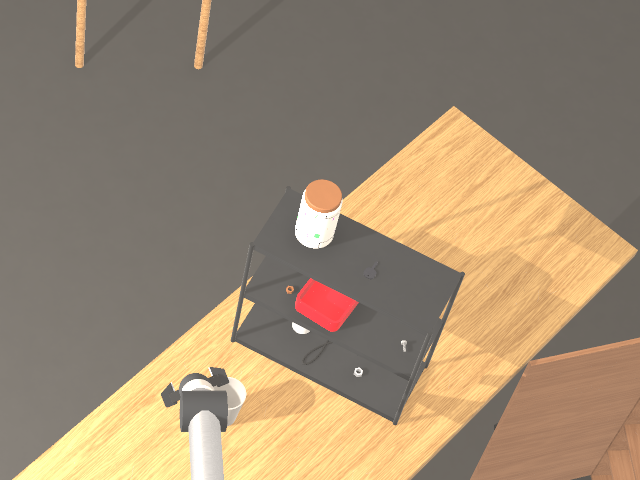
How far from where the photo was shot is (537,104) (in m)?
5.572

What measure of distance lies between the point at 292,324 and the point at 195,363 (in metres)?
0.255

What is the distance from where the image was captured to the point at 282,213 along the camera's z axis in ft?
12.365

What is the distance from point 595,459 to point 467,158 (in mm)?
955

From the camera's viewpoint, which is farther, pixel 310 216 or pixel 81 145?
pixel 81 145

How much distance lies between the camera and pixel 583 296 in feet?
14.037

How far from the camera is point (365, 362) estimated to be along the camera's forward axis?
13.325ft

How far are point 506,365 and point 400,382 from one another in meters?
0.280

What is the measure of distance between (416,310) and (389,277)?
0.323 ft

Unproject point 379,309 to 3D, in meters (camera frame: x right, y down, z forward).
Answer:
(0.129, 0.151, 3.673)

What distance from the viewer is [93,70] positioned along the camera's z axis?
17.673ft

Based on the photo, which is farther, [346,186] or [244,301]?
[346,186]

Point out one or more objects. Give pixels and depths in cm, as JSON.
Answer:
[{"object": "jar", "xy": [318, 213], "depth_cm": 361.6}]

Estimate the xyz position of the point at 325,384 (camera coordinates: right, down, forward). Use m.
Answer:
(0.013, 0.343, 4.017)

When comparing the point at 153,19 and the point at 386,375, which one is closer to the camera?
the point at 386,375

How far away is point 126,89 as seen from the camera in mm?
5364

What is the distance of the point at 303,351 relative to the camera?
159.59 inches

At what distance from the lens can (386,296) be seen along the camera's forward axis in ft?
12.098
